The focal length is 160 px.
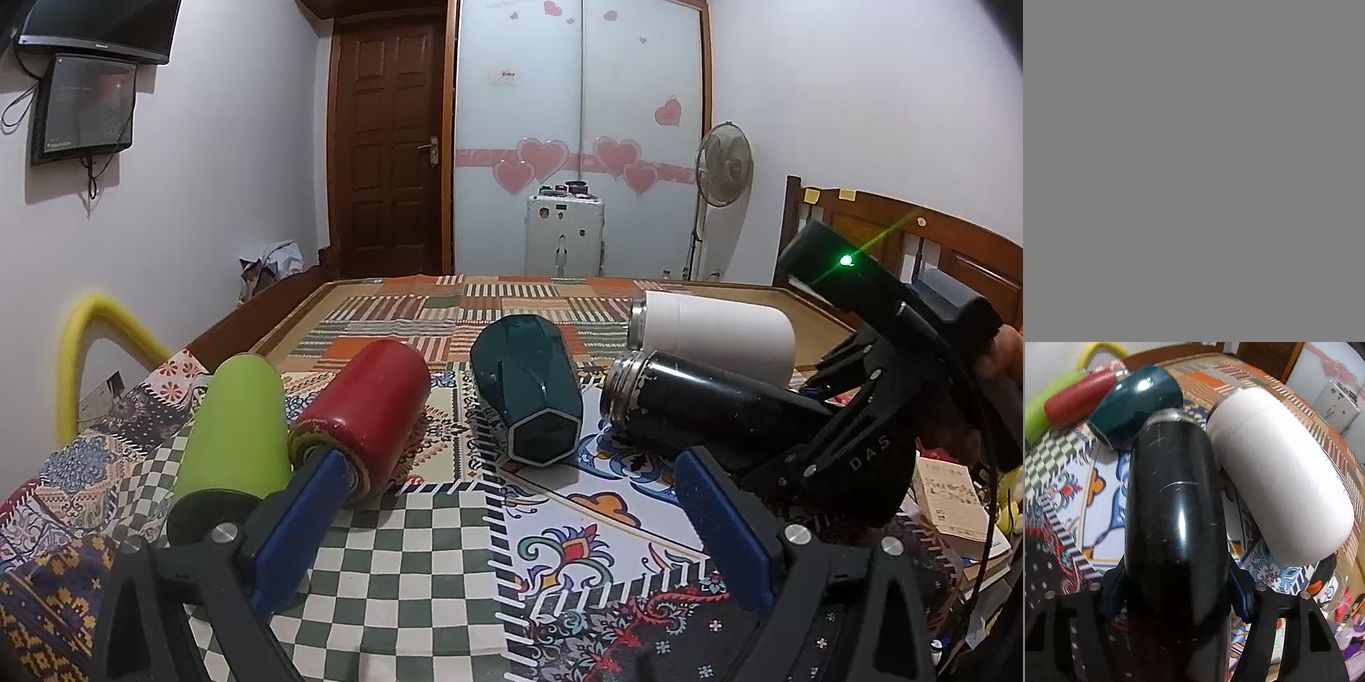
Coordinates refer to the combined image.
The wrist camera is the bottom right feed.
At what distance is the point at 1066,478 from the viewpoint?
5.11 inches

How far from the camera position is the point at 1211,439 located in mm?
119

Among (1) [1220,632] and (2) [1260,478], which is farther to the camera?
(2) [1260,478]

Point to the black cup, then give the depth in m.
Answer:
[1175, 504], 0.075 m

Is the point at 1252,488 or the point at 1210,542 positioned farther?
the point at 1252,488

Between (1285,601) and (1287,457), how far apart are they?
80mm

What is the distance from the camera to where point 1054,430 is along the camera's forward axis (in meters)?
0.15

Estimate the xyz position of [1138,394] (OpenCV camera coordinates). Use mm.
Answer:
(-46, -104, 108)

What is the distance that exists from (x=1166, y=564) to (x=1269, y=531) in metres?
0.08

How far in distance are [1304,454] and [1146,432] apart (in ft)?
0.33

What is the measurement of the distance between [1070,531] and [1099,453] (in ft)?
0.29

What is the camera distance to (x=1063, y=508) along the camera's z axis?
0.12 m

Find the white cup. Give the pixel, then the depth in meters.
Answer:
(1279, 473), 0.085 meters

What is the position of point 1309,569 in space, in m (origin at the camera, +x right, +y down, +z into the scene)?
(0.129, 0.061, 0.137)

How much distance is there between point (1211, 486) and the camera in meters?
0.09

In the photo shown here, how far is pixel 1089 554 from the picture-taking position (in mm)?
111

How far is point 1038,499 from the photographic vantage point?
0.12 meters

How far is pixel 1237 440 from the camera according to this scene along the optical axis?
9.9cm

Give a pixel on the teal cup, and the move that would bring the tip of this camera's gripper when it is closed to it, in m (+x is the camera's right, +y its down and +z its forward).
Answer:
(1136, 410), offset (-0.035, -0.130, -0.013)

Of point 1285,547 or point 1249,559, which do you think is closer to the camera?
point 1285,547
